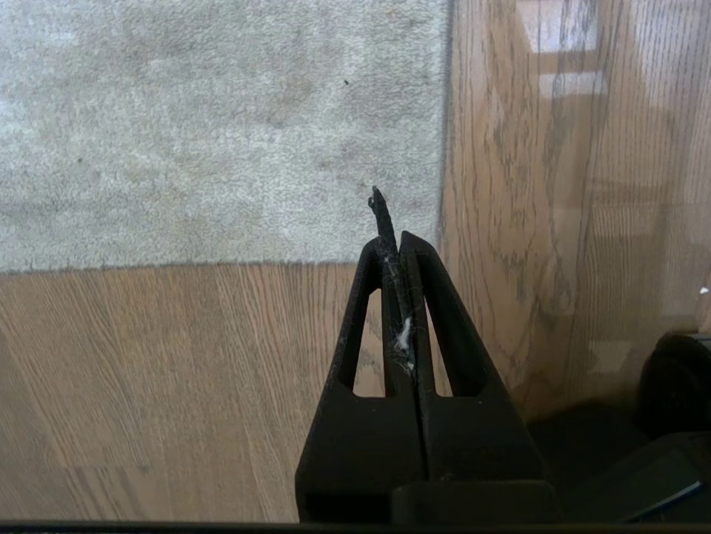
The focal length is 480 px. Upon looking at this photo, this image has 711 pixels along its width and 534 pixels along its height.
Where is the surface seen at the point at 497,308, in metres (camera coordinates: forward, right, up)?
(0.515, 0.152, -0.045)

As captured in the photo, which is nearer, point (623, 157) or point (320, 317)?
point (623, 157)

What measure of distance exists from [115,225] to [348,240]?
23.1 cm

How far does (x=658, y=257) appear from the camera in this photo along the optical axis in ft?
1.603

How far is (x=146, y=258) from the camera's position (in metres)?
0.489

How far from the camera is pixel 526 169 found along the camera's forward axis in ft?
1.497

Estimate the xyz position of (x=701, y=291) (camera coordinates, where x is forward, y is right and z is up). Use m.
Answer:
(0.503, 0.366, -0.025)

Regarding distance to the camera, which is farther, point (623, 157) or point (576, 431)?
point (576, 431)

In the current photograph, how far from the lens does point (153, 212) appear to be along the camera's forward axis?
1.534 ft

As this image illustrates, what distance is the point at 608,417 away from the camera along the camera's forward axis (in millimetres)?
537

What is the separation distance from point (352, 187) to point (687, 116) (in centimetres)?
31.1

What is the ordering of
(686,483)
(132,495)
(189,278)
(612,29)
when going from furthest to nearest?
(132,495)
(189,278)
(612,29)
(686,483)

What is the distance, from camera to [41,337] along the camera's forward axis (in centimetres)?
54.2

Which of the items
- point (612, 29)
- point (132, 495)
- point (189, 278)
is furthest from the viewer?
point (132, 495)

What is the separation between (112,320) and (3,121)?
219mm

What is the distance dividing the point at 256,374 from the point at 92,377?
196 millimetres

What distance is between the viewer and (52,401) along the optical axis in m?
0.579

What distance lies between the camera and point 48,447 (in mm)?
608

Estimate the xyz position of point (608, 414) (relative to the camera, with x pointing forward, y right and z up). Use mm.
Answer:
(543, 288, -168)

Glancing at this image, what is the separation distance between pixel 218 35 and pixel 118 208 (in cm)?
18.9

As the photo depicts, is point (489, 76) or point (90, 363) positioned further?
point (90, 363)

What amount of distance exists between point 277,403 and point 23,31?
1.437 feet

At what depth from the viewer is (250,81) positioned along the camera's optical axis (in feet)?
1.370
